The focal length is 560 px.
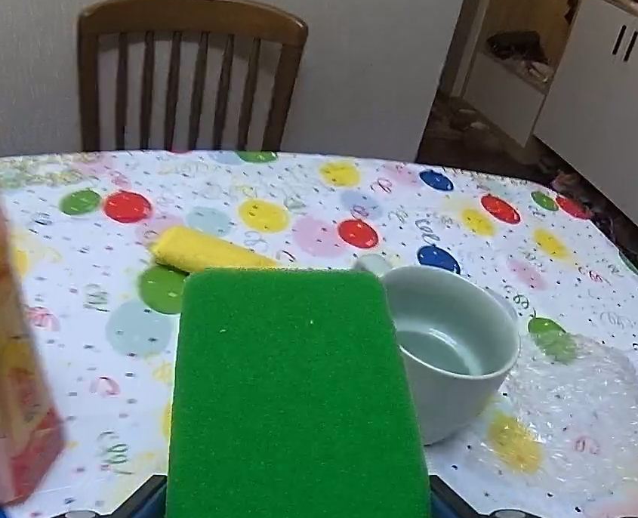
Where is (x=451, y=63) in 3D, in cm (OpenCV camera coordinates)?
(75.9, -114.6, 308.2)

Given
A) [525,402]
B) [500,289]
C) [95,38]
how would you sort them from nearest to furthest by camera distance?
[525,402] → [500,289] → [95,38]

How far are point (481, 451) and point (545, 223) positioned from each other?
0.346 metres

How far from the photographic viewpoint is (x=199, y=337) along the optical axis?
161mm

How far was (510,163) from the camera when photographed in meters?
2.719

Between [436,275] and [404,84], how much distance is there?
44.27 inches

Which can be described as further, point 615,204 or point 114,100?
point 615,204

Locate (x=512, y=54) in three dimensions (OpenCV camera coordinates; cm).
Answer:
(106.3, -116.3, 287.6)

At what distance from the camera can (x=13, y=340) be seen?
20.1cm

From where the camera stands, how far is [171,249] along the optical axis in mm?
396

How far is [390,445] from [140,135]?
1.164 m

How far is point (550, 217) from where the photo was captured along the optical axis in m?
0.608

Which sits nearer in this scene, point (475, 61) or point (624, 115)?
point (624, 115)

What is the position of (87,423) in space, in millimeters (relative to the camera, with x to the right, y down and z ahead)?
(-128, 88, 284)

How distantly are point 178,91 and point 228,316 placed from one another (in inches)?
43.19

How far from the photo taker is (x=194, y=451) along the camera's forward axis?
13.1cm

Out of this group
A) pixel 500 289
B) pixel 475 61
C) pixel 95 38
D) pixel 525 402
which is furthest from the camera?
pixel 475 61

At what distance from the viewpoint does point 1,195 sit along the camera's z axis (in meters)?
0.436

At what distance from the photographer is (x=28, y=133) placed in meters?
1.089

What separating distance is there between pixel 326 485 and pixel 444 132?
2.826 metres

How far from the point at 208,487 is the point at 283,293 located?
0.070m

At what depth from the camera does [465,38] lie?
299.0cm
